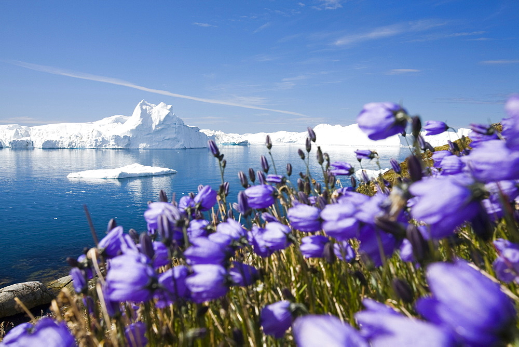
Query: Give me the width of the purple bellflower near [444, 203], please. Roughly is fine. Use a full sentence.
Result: The width of the purple bellflower near [444, 203] is 2 cm.
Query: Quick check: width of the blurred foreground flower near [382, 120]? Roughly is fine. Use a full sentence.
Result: Side to side, the width of the blurred foreground flower near [382, 120] is about 2 cm.
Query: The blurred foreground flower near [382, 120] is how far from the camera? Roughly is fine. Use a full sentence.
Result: The blurred foreground flower near [382, 120] lies at roughly 15 cm from the camera.
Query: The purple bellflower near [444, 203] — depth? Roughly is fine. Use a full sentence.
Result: From the lens, the purple bellflower near [444, 203] is about 14 cm away.
